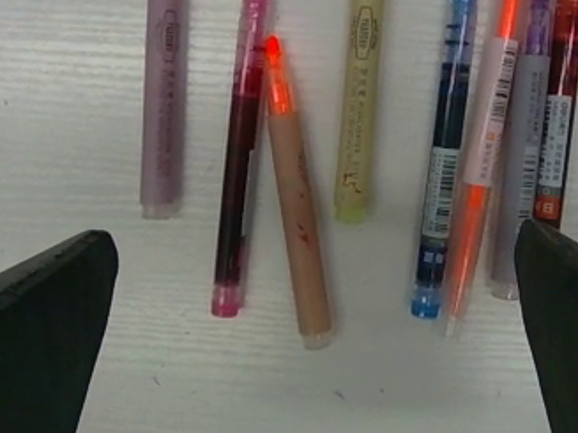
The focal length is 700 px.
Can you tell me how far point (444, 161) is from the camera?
0.739 ft

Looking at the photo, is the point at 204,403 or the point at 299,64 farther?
the point at 204,403

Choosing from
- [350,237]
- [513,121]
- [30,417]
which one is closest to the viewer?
[30,417]

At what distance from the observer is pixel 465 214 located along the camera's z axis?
0.751ft

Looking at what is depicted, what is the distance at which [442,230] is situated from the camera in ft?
0.75

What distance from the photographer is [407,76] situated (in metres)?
0.23

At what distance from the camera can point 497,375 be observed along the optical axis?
0.791 ft

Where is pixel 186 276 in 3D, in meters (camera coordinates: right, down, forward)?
(-0.036, 0.021, 0.251)

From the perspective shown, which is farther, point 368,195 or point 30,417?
point 368,195

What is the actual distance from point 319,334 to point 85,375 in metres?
0.12

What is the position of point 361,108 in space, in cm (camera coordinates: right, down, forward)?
(2.4, -3.5, 22.6)

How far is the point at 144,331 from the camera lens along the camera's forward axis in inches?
10.11

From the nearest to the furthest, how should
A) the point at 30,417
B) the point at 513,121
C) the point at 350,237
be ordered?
the point at 30,417
the point at 513,121
the point at 350,237

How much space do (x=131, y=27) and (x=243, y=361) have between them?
0.12 m

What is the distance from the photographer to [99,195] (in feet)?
0.82

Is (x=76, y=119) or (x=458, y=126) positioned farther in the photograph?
(x=76, y=119)

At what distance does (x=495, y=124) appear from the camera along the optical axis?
220 millimetres

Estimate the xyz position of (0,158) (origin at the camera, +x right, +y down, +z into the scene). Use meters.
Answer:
(-0.102, -0.021, 0.254)

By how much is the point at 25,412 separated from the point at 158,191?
134 millimetres

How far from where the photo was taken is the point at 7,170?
25.4 cm

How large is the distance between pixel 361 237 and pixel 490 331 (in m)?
0.05

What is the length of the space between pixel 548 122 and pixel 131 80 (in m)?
0.14

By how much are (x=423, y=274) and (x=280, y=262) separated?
49 millimetres
